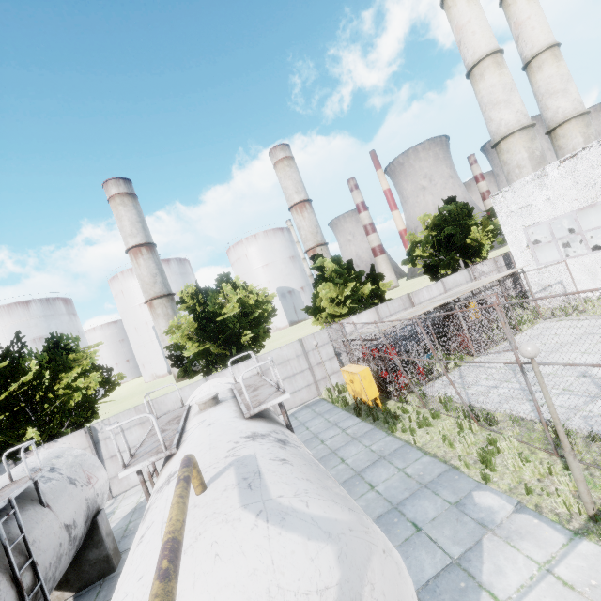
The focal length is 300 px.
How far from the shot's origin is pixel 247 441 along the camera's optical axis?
4.50m

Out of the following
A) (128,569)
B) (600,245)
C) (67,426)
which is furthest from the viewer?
(600,245)

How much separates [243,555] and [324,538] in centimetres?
71

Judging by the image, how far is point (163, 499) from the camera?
377cm

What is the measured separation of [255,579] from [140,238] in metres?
66.4

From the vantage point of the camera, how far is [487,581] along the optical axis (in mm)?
5211

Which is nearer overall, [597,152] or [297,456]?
[297,456]

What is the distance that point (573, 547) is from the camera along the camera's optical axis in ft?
17.2

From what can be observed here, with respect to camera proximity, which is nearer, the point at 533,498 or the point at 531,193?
the point at 533,498

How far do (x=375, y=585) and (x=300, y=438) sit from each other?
1168 centimetres

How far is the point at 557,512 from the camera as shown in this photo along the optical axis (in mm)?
5949

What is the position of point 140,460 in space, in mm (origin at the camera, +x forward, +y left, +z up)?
(5445, 2901, -2901)

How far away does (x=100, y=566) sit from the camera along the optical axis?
9.12 m

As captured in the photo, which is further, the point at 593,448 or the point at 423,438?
the point at 423,438

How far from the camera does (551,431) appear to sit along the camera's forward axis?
7.20m

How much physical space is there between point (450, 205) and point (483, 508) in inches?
985

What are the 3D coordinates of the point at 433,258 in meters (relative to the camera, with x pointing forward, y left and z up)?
(26.58, -11.75, 3.70)

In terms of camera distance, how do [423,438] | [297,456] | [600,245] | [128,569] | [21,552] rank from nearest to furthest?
[128,569]
[297,456]
[21,552]
[423,438]
[600,245]

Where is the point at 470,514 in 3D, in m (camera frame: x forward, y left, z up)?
(6.61, -3.75, -4.70)

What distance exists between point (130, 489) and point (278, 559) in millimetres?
16830

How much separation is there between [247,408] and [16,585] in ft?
17.8

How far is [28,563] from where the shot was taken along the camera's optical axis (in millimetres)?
6090

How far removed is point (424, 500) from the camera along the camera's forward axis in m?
7.49
